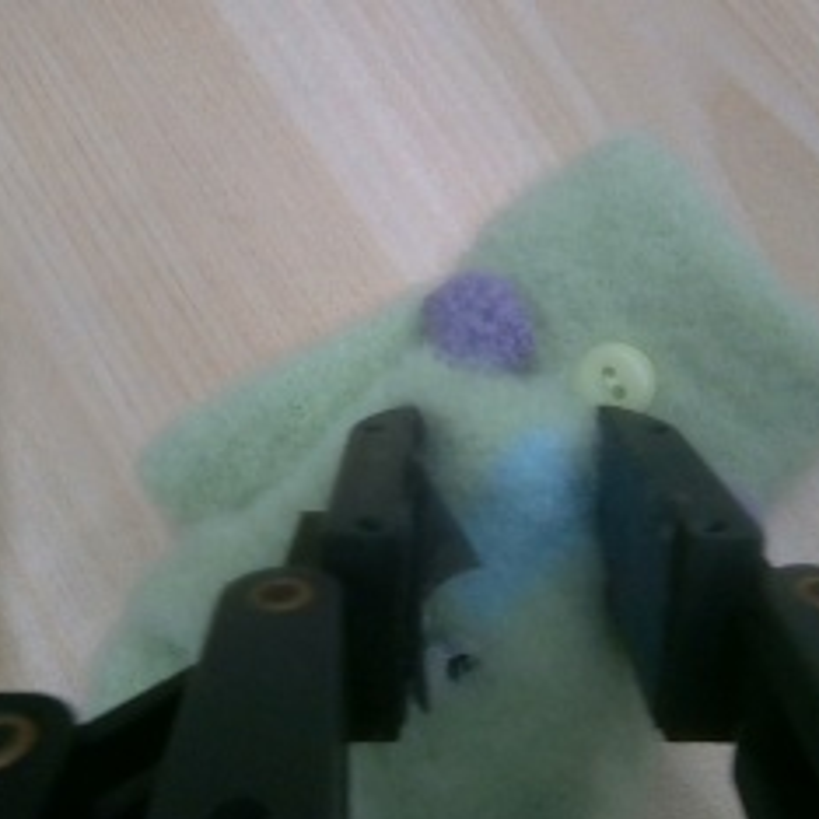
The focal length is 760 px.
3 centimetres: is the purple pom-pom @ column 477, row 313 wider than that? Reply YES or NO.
NO
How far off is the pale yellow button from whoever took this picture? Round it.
10 centimetres
